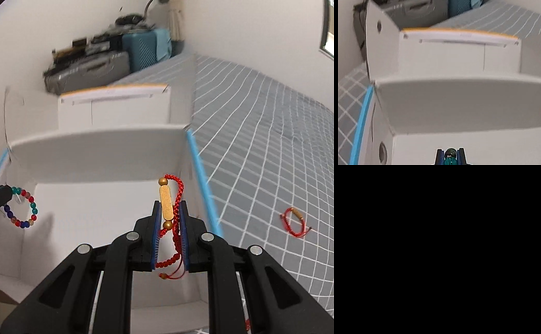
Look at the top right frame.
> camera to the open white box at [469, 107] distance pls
23.4 cm.
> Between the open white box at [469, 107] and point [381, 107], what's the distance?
12.8 cm.
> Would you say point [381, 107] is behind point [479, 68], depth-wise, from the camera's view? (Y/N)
N.
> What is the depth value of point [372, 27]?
20.9 cm.
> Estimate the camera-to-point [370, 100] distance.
17.8 cm.
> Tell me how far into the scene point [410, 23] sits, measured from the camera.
67.1 cm.
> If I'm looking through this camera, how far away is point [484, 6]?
96.3 cm.
